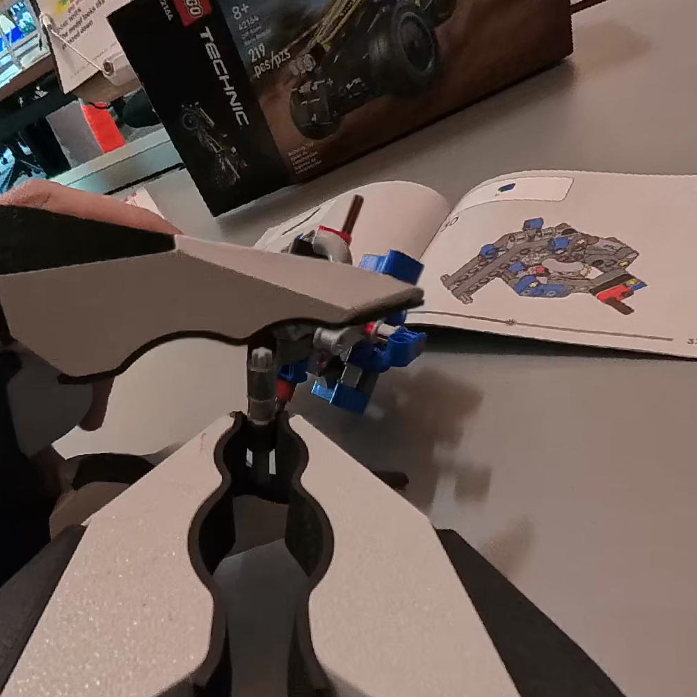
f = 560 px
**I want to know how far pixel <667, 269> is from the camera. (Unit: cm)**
24.4 cm

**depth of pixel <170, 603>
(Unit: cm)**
7.1 cm

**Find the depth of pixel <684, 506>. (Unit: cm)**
16.9 cm

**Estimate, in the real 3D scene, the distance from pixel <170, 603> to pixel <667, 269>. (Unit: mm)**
231 mm

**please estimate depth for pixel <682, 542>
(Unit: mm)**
160 mm

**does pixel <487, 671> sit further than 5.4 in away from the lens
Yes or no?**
No

